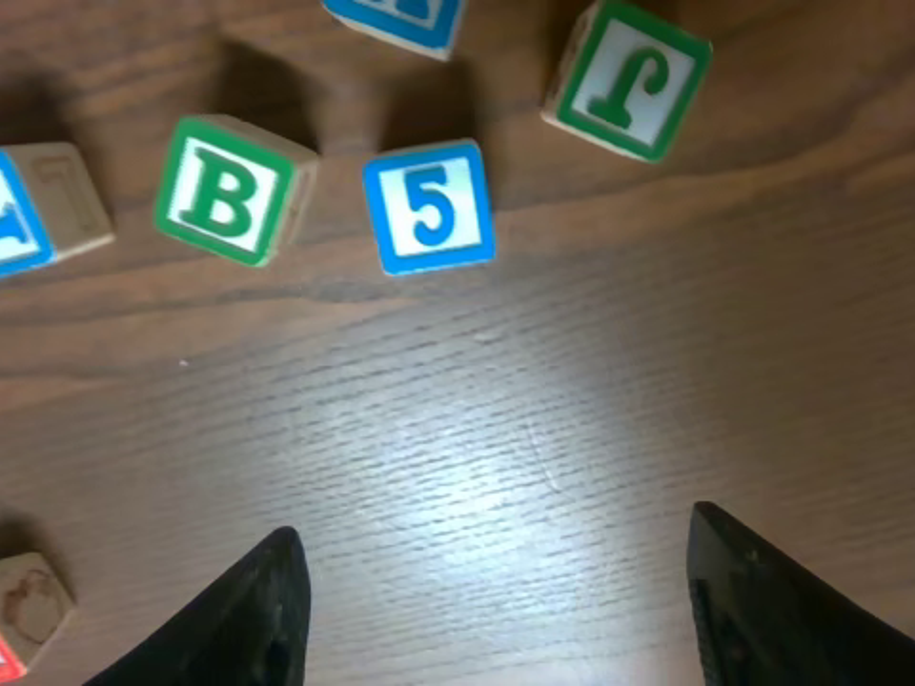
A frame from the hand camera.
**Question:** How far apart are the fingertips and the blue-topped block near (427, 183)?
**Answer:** 96 mm.

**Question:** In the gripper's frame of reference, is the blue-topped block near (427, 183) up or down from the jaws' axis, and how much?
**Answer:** 42 mm up.

